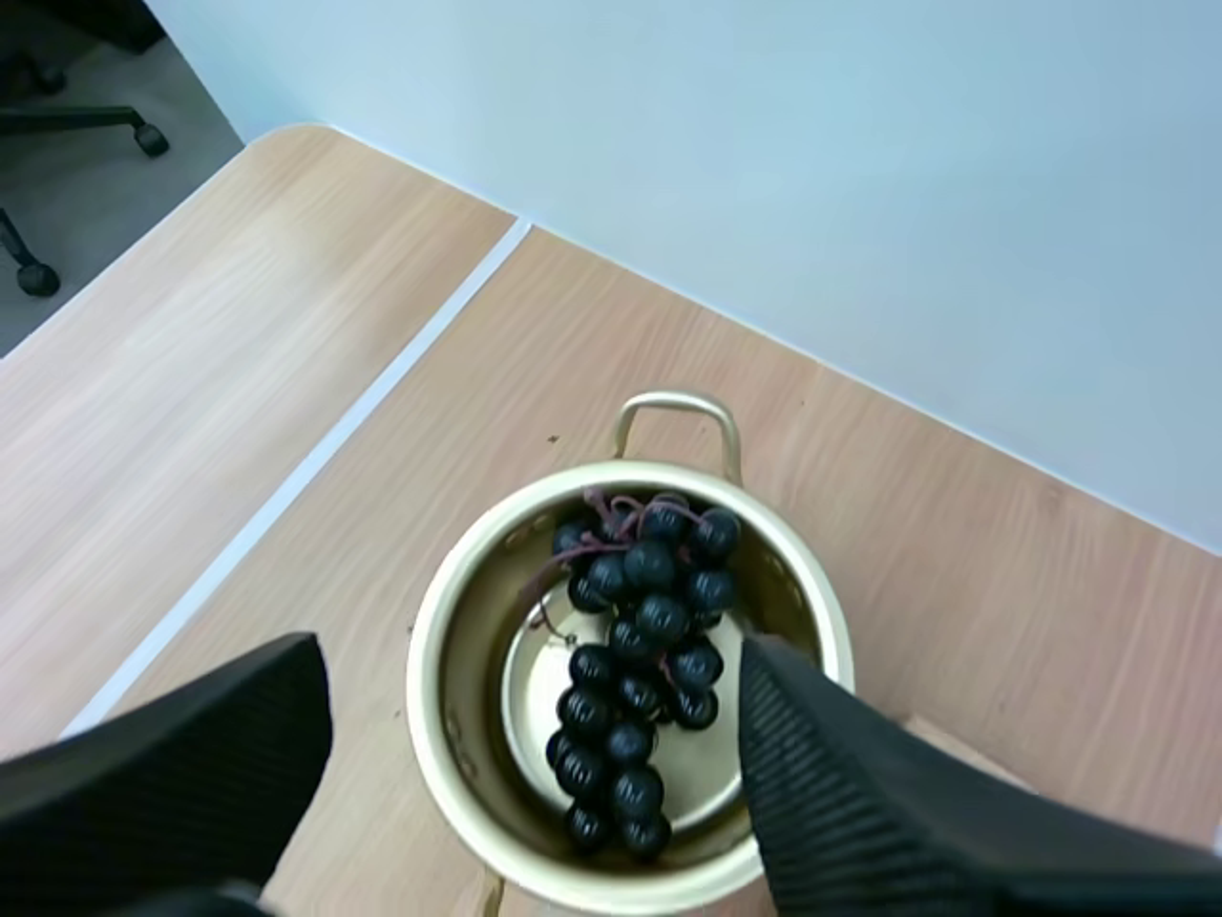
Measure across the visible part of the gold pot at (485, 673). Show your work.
Actual span: about 16.4 cm
Opposite edges: (515, 494), (746, 884)
Apparent span = sqrt((746 - 515)^2 + (884 - 494)^2) = 453 px
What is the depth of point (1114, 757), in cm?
31.1
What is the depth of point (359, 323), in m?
0.44
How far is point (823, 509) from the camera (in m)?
0.37
